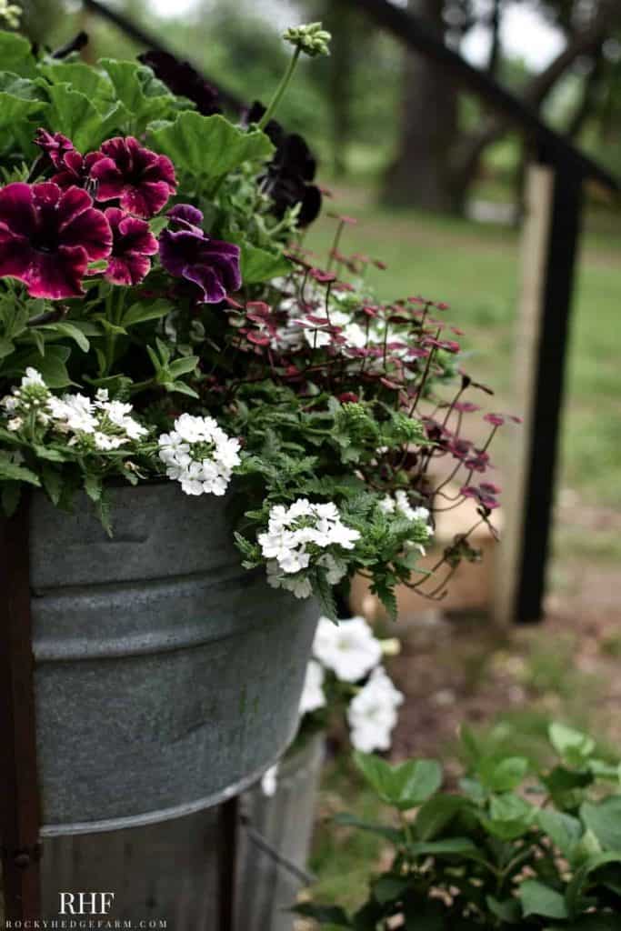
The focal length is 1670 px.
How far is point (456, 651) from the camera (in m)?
2.90
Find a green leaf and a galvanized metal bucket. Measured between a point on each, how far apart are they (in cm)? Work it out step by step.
Green leaf: at (208, 145), depth ~ 136.9 cm
Galvanized metal bucket: at (155, 661), depth ~ 132.4 cm
Offset across the image ~ 42.0 cm
Depth offset = 136.9 - 132.4 = 4.5 cm
Straight-line distance = sqrt(offset across the image**2 + depth offset**2) = sqrt(42.0**2 + 4.5**2) = 42.2 cm
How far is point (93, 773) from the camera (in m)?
1.33
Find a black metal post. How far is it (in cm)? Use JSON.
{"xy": [548, 392], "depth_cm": 285.3}
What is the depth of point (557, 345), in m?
2.83
